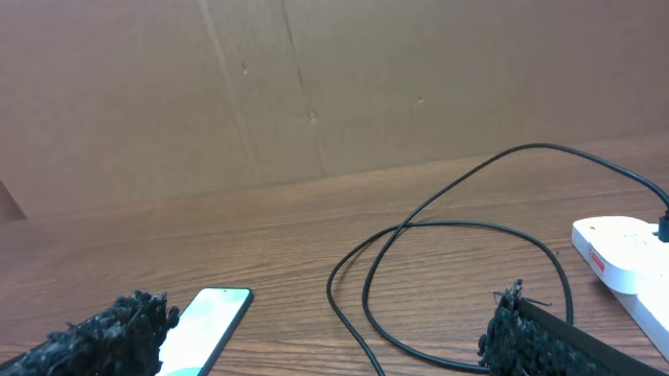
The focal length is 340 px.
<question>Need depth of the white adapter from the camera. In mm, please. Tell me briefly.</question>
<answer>Somewhere near 267 mm.</answer>
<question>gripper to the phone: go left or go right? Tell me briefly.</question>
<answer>Left.</answer>
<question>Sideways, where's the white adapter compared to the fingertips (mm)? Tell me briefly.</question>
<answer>About 231 mm to the right, I think.</answer>
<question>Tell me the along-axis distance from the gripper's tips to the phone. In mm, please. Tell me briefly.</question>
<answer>About 206 mm along the axis.</answer>
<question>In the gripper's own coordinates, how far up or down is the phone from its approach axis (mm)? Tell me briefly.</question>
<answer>Around 211 mm down, I think.</answer>
